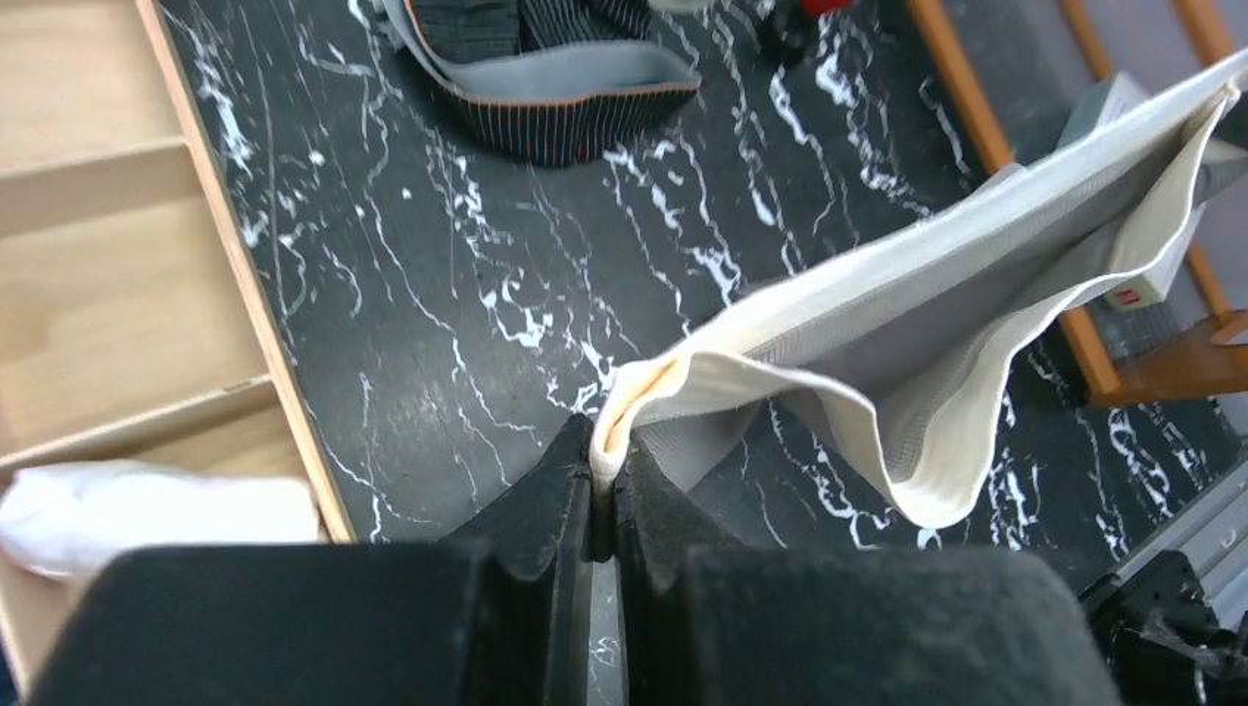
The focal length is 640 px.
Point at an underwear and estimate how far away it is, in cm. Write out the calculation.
Pixel: (552, 77)
Opposite edges: (434, 83), (699, 83)
Apparent size = 699 - 434 = 265 px
True size ≈ 15.5 cm
Distance = focal length × true size / apparent size = 640 × 15.5 / 265 = 37.4 cm
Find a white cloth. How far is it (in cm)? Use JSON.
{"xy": [84, 511], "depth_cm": 23.2}
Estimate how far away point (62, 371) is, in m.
0.279
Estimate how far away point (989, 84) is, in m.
0.508
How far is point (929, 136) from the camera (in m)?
0.491
